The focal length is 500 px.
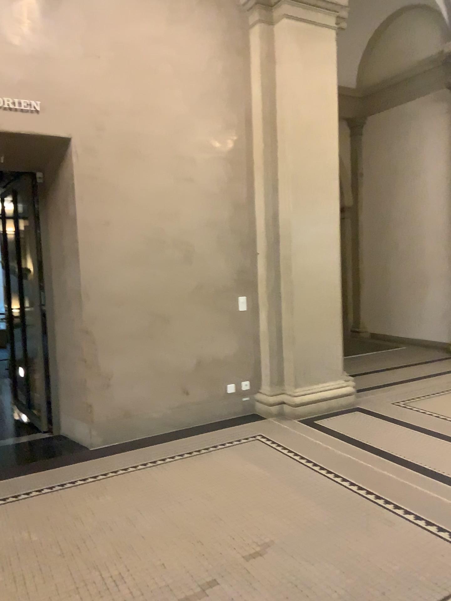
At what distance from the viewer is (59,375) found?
471 centimetres

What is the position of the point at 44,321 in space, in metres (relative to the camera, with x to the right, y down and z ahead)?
(-1.67, 0.26, 4.64)

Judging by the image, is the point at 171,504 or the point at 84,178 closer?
the point at 171,504

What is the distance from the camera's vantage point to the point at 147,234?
4.61 m

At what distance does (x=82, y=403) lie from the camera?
448 cm

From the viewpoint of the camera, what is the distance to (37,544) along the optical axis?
2.85 metres

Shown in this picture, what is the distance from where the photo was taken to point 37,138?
419 cm

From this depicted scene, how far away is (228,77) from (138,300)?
235cm

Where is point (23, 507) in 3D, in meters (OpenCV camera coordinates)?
(-1.33, 1.41, 3.31)

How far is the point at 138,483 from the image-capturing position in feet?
11.8

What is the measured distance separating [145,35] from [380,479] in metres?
4.19

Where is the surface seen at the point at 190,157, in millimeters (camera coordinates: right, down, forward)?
(-327, -1307, 4770)

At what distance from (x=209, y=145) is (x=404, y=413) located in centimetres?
325

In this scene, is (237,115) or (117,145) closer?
(117,145)

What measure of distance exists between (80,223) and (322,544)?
311 cm

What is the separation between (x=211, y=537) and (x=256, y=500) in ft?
1.67

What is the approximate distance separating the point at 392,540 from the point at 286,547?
589 mm

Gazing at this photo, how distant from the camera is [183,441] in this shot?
443 cm

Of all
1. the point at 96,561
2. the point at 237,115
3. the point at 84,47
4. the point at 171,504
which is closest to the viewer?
the point at 96,561

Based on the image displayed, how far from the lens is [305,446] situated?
4.19 m

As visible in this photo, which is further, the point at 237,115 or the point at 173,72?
the point at 237,115

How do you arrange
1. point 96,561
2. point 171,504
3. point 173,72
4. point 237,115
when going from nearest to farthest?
1. point 96,561
2. point 171,504
3. point 173,72
4. point 237,115

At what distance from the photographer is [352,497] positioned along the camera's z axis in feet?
10.7
